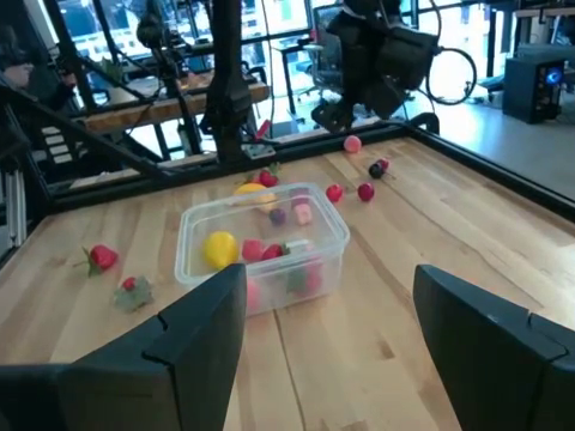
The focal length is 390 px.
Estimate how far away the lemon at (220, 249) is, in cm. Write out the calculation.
Physical size ≈ 4.0 cm
Opposite edges: (204, 255), (237, 244)
Size in pixels = sqrt((237 - 204)^2 + (255 - 244)^2) = 35 px
Depth = focal length * physical size / size in pixels = 390 * 4.0 / 35 = 44.6 cm
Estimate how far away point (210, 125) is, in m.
0.72
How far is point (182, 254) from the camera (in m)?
0.39
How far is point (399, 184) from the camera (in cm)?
61.9
